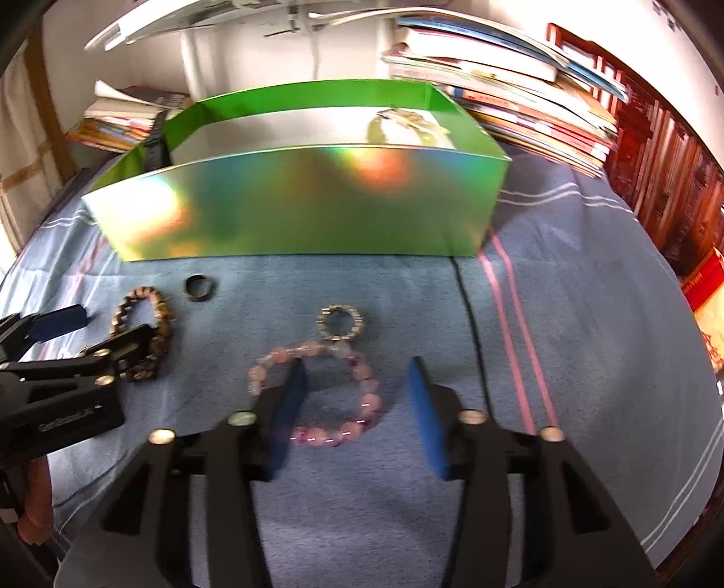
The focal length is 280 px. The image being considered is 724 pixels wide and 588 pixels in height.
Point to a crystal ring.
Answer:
(339, 323)

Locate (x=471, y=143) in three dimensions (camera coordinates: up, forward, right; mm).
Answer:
(101, 158, 74)

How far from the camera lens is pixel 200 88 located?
0.348 metres

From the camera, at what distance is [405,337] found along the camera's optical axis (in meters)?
0.139

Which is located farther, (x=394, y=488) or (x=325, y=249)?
(x=325, y=249)

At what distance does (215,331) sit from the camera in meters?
0.140

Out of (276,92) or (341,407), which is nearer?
(341,407)

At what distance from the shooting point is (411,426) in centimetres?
11.2

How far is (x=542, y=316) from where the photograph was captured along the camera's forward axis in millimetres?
145

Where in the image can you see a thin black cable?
[467,308]

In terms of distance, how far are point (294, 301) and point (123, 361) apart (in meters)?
0.105

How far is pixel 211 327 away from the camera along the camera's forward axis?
0.464ft

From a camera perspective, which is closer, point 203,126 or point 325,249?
point 325,249

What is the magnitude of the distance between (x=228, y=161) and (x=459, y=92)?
26.0cm

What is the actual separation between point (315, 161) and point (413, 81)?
214 mm

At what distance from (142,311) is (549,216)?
0.323m

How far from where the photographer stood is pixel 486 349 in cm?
13.4

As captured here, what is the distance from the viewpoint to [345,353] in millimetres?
134

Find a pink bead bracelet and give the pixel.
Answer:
(315,394)

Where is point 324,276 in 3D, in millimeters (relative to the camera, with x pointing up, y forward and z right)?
(10, 163, -22)
